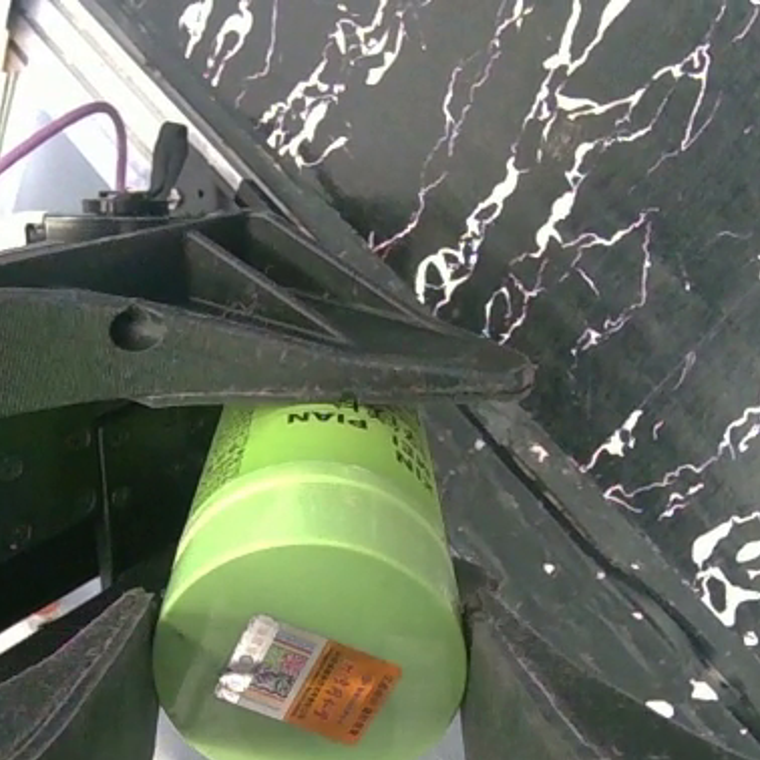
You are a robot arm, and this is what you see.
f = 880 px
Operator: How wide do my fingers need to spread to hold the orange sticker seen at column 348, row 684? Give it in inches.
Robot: Approximately 0.5 in.
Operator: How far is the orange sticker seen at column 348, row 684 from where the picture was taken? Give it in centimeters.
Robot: Approximately 13.4 cm.
